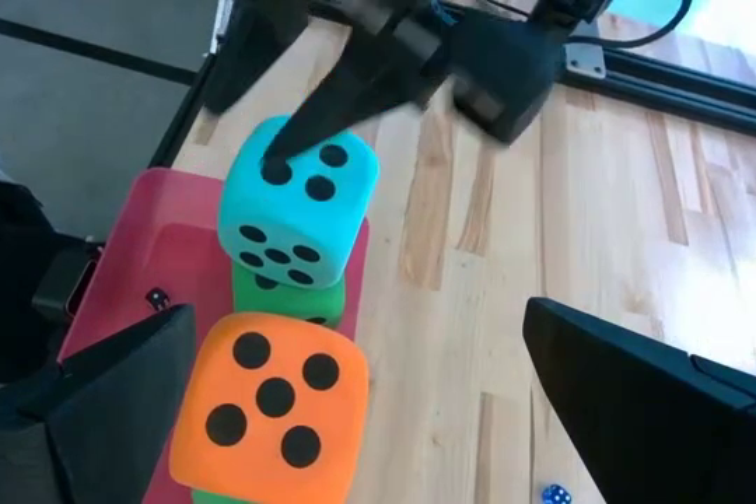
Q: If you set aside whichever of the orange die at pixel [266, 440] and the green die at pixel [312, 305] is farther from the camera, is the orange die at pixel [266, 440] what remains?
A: yes
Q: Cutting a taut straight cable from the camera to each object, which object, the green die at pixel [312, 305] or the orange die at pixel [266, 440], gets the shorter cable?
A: the orange die
